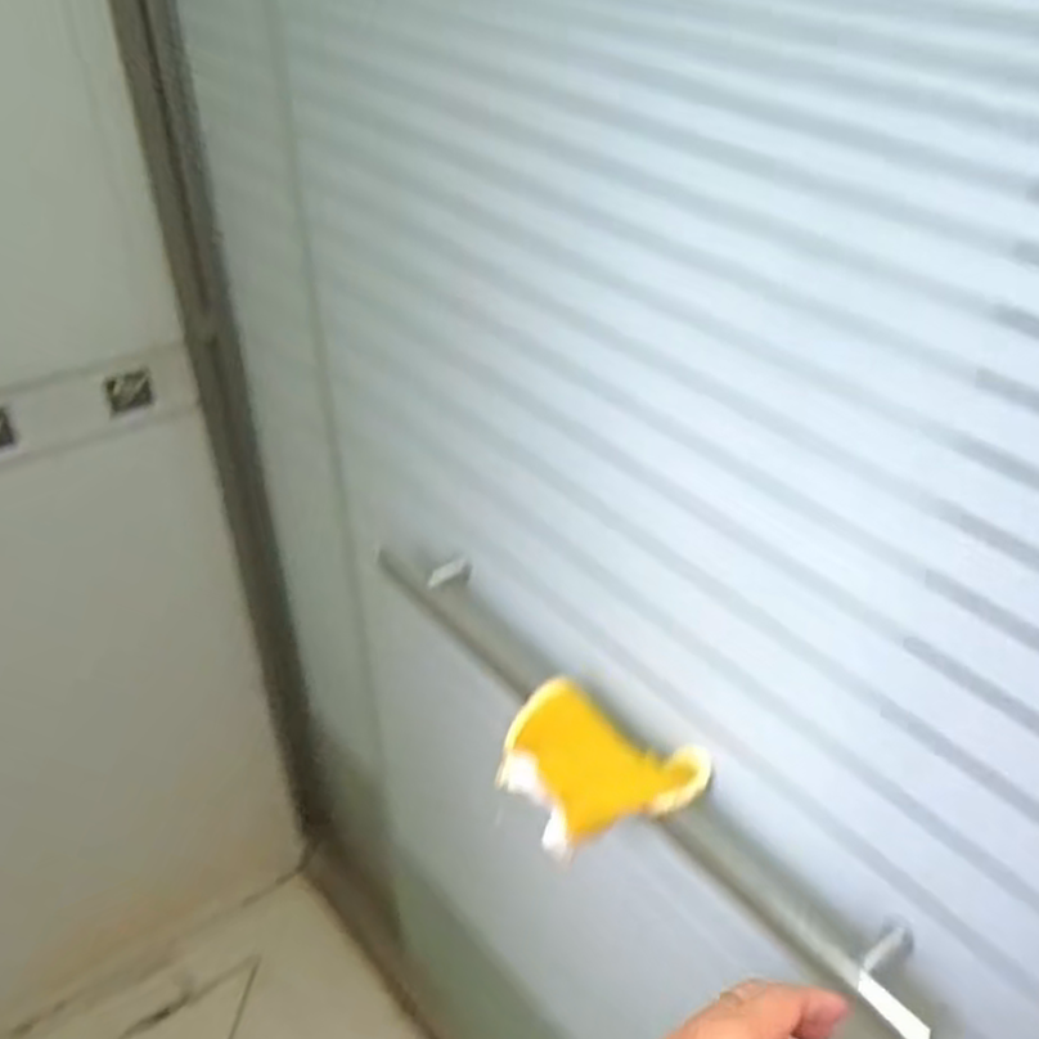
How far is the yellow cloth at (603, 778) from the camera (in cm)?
66.5
